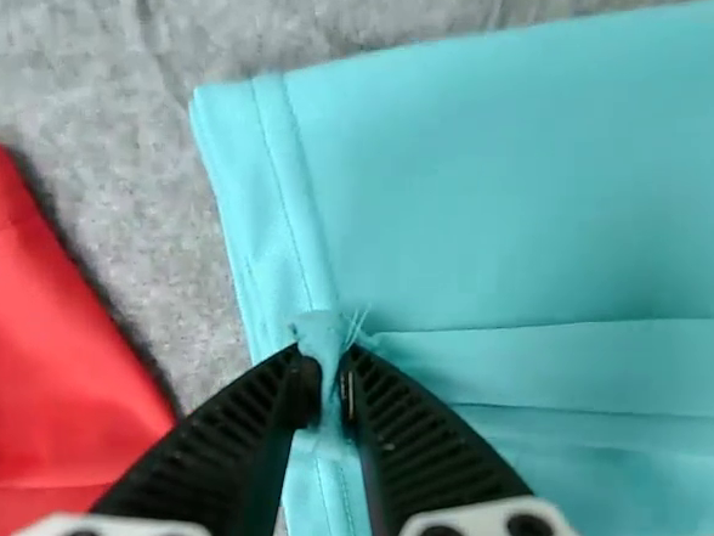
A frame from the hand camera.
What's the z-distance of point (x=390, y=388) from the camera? 11.1 cm
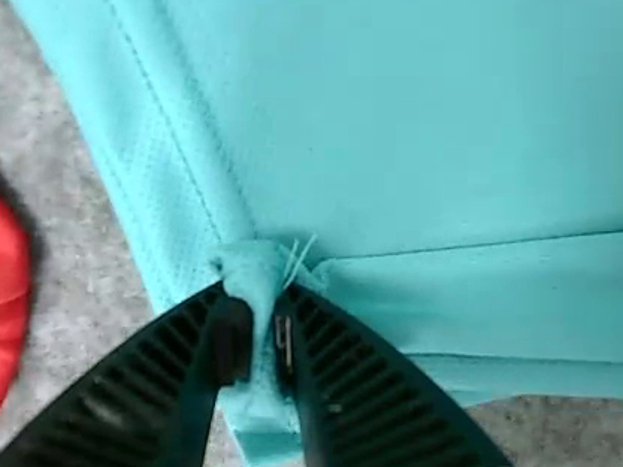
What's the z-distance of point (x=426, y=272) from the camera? 13.2 cm
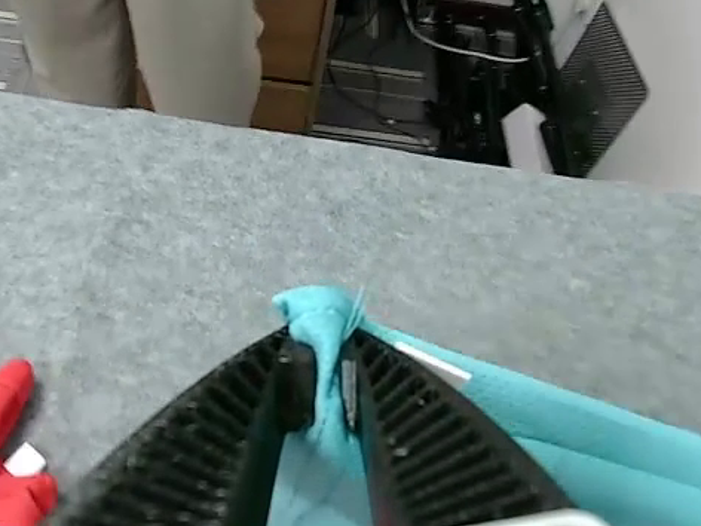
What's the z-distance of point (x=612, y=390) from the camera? 45.3 cm
